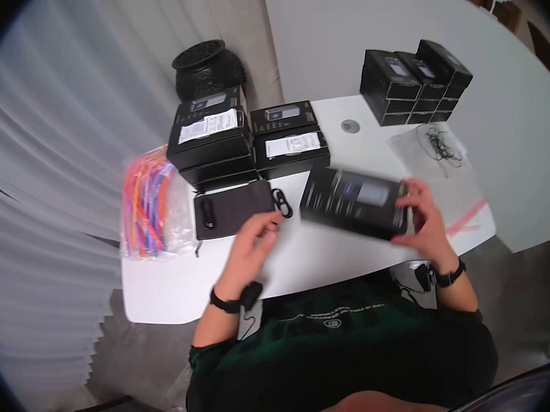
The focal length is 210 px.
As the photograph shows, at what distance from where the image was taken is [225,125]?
15.70 inches

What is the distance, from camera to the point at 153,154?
56.4cm

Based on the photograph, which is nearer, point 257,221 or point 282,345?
point 282,345

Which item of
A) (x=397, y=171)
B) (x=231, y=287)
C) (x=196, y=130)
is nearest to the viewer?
(x=231, y=287)

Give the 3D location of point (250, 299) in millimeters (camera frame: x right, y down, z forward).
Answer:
(-49, 186, 394)

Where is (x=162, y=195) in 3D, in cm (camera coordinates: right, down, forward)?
(-32.8, -3.1, 55.6)

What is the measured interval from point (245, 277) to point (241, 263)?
2.6cm

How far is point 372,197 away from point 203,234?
1.264 feet

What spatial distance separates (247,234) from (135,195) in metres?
0.408

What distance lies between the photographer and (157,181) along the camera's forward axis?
0.558 m

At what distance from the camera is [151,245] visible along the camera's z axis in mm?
509

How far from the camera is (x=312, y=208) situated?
339mm

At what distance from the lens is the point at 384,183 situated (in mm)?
332

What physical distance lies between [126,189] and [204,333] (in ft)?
1.541

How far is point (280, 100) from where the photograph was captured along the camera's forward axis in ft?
4.865

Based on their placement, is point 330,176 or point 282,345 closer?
point 282,345

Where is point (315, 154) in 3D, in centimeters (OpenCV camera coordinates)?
(9.6, -12.3, 49.5)

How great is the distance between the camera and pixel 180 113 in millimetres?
473

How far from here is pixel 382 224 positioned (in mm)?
303

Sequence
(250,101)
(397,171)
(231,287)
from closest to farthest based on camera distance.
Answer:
(231,287) → (397,171) → (250,101)

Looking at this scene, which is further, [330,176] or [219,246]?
[219,246]

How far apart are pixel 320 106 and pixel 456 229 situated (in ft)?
1.834

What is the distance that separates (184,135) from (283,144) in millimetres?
237
